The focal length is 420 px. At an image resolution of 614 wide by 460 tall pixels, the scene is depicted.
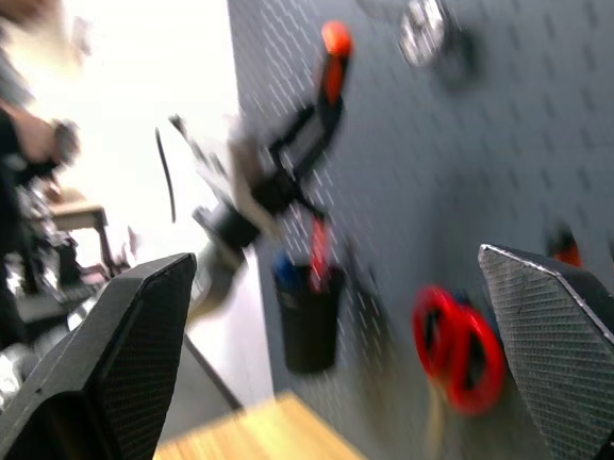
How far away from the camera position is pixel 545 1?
255 millimetres

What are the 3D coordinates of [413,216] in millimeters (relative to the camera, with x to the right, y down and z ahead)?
(101, -13, 401)

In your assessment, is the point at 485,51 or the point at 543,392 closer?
the point at 543,392

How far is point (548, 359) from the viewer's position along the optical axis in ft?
0.257

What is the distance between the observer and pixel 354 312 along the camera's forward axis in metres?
0.513

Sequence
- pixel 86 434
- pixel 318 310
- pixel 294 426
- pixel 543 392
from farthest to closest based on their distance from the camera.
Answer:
pixel 294 426 → pixel 318 310 → pixel 543 392 → pixel 86 434

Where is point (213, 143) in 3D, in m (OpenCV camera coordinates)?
(-0.064, -0.059, 0.284)

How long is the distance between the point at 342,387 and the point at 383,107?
0.414 metres

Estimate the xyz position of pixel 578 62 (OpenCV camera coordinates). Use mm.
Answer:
(160, -99, 248)

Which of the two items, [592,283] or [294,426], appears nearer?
[592,283]

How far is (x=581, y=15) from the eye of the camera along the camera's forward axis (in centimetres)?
24.1

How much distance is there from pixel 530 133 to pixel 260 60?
0.433 meters

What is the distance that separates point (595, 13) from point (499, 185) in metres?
0.118

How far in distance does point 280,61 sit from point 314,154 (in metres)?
0.272

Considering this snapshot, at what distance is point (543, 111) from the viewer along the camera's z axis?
27.1 centimetres

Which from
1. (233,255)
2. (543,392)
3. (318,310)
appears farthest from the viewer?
(318,310)

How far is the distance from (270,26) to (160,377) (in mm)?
569

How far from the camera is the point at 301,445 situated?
586mm

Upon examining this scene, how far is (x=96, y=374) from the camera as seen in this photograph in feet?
0.195

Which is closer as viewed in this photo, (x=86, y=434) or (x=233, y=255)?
(x=86, y=434)

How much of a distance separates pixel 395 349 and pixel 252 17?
1.621ft

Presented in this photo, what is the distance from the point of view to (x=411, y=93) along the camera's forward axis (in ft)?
1.202

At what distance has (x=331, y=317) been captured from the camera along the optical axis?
0.448 meters
